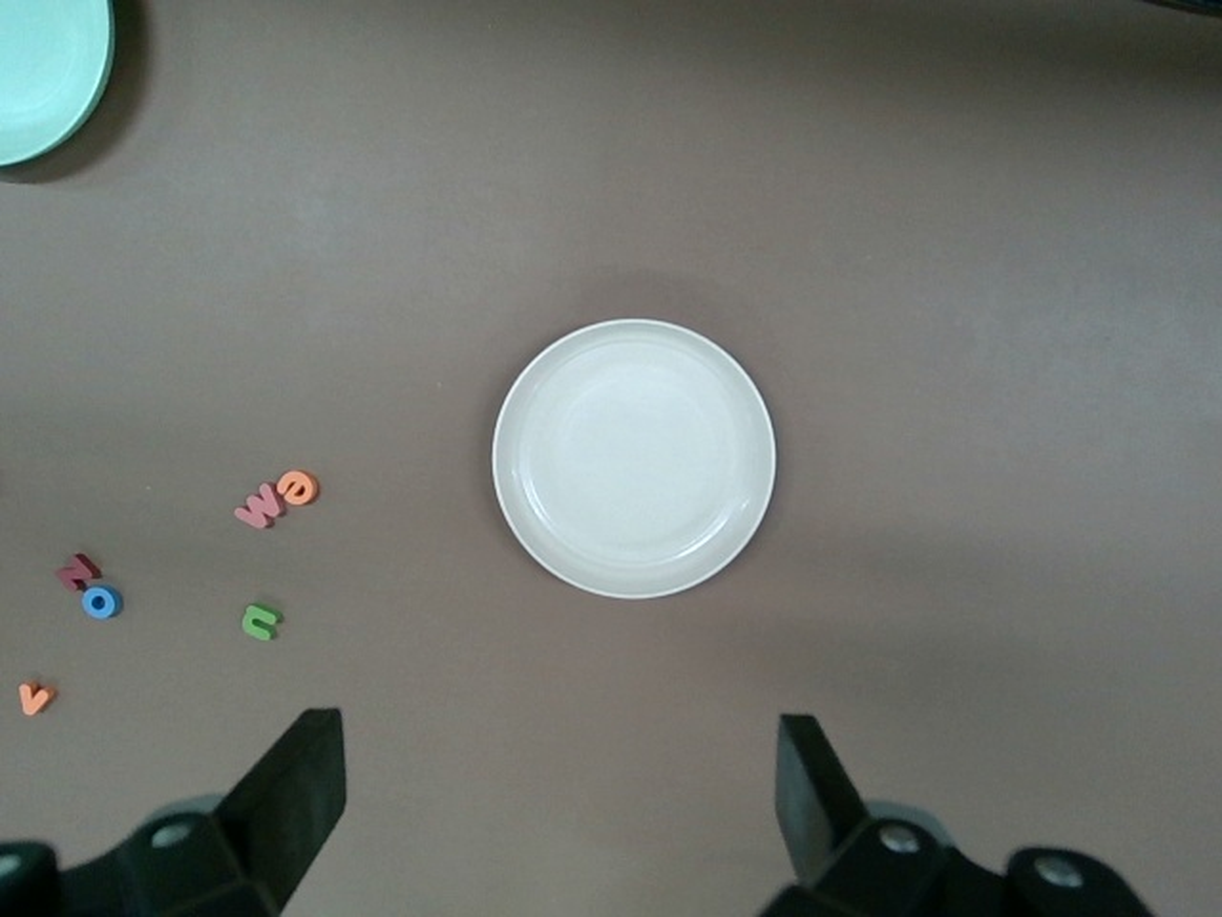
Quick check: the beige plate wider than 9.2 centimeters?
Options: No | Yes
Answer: Yes
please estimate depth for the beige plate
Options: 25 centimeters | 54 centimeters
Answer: 54 centimeters
